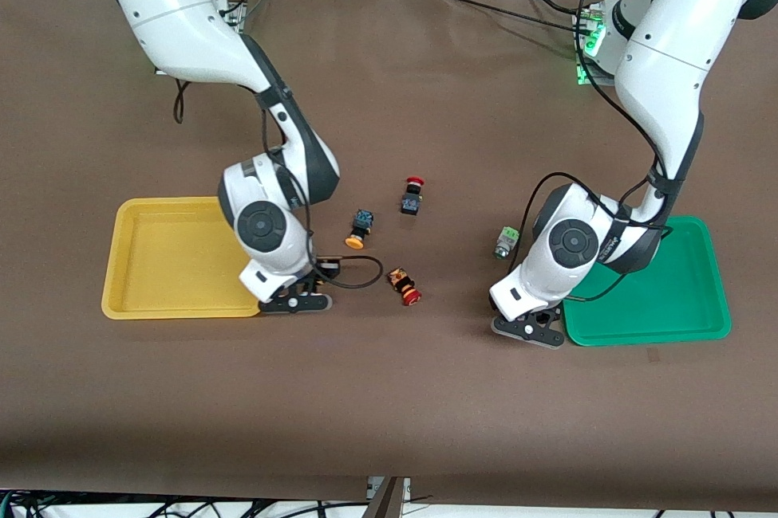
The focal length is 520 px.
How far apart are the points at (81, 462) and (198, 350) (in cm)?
28.2
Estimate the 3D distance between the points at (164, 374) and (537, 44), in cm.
112.9
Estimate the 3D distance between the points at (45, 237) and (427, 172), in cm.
84.0
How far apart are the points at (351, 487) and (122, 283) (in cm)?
62.3
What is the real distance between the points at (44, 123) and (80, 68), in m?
0.163
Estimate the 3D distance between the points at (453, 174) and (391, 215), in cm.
17.1
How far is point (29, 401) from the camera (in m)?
1.011
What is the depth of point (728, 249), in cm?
110.9
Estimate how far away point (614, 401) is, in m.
1.009
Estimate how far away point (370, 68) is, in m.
1.243
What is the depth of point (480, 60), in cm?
125.5
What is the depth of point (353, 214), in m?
1.134
